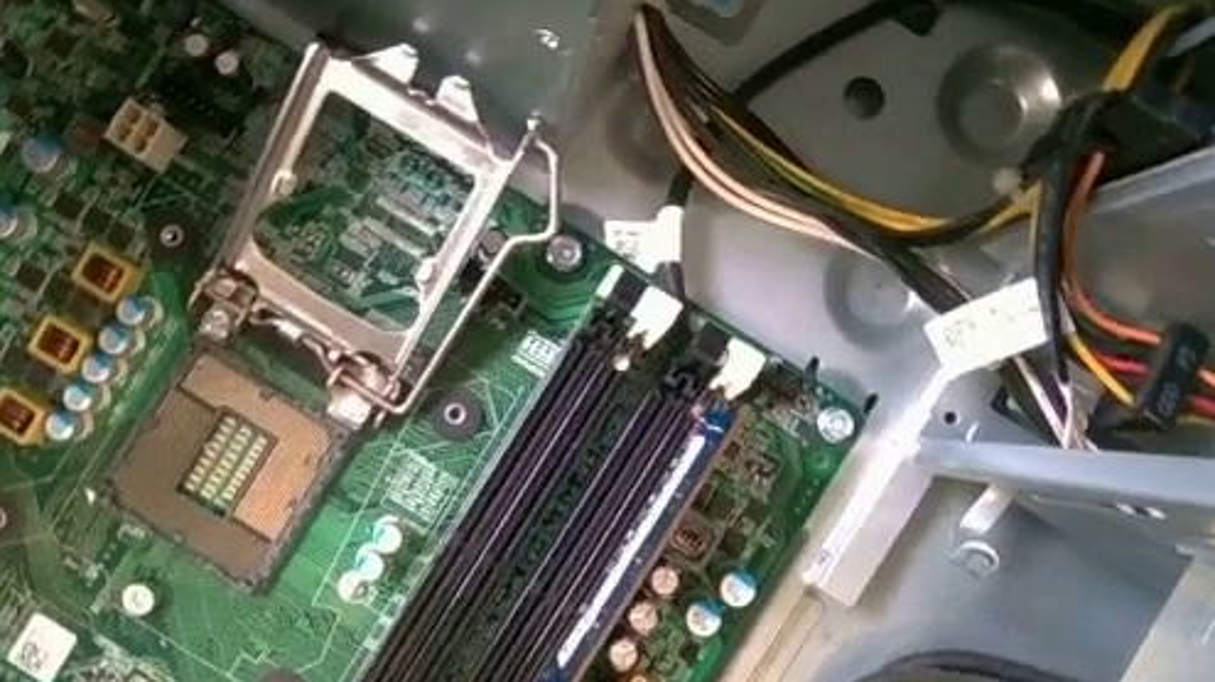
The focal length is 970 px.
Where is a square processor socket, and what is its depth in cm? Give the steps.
Location: (229, 464)
Edge pixels: (151, 418), (302, 514)
Apparent size = sqrt((302 - 151)^2 + (514 - 418)^2) = 179 px
True size: about 4.0 cm
Depth = focal length * true size / apparent size = 970 * 4.0 / 179 = 21.7 cm
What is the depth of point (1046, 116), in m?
0.229
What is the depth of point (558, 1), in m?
0.135
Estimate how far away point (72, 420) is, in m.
0.209
